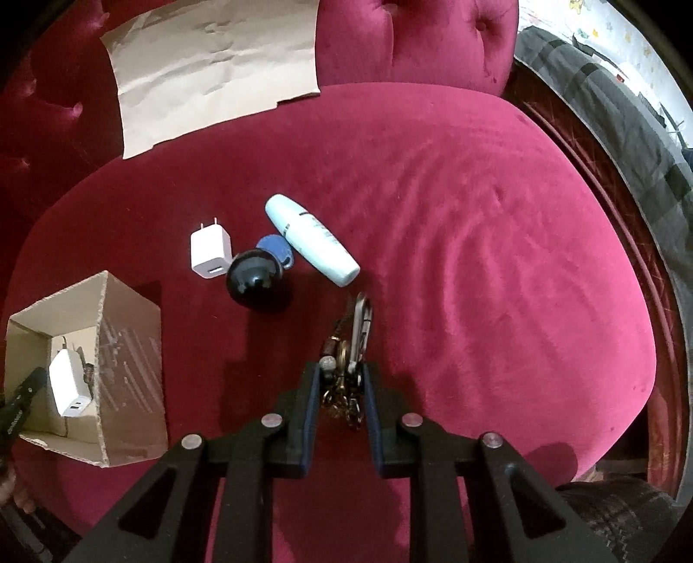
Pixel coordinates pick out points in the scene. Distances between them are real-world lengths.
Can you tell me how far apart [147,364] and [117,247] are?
15.1 cm

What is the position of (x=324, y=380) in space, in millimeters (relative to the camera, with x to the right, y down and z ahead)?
(-8, 36, 114)

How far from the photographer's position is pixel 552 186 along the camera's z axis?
0.780 feet

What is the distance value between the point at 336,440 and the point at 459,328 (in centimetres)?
11.5

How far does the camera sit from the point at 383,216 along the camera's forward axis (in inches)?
8.20

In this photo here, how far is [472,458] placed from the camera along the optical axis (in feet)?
0.205

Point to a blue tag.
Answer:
[274, 247]

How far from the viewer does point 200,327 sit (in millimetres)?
177

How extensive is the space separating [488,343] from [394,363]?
0.076m

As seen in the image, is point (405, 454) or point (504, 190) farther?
point (504, 190)

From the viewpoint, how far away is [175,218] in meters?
0.211

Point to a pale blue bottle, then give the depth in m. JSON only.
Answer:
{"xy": [312, 241], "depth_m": 0.176}

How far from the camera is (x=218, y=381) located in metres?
0.164

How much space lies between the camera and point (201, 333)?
175mm

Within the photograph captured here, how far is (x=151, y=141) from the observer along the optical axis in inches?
10.17

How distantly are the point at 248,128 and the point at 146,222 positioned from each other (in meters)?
0.162

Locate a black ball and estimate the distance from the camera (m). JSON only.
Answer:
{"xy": [254, 282], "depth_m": 0.150}

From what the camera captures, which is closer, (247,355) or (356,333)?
(356,333)

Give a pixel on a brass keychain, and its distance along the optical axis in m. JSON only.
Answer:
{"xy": [357, 333], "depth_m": 0.127}

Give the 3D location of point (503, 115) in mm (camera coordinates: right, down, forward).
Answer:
(263, -299, 291)

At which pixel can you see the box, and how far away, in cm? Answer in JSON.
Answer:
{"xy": [126, 346], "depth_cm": 12.6}

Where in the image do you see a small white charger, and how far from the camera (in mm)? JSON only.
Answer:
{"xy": [210, 253], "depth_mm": 172}
